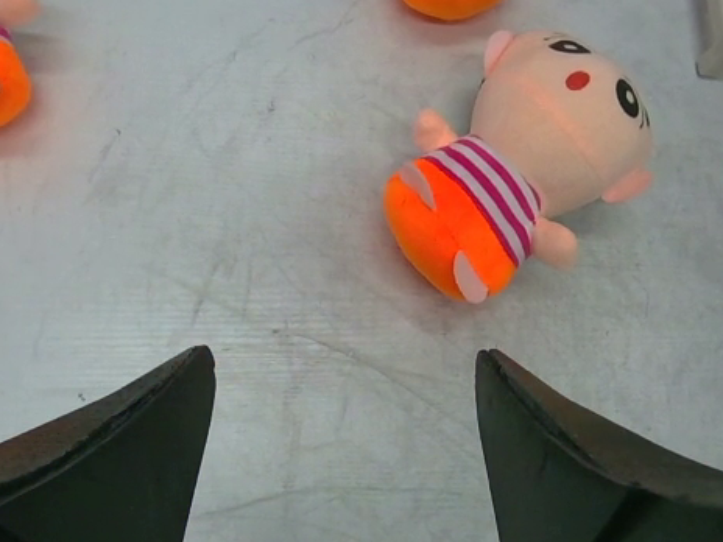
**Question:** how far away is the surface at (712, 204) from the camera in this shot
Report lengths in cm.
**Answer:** Somewhere near 43.1 centimeters.

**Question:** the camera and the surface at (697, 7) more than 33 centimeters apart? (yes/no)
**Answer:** yes

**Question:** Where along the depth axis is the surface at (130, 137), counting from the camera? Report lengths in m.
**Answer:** Depth: 0.381 meters.

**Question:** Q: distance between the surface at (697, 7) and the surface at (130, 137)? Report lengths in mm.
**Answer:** Estimated: 431 millimeters.

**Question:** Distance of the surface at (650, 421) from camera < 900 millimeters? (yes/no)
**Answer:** yes

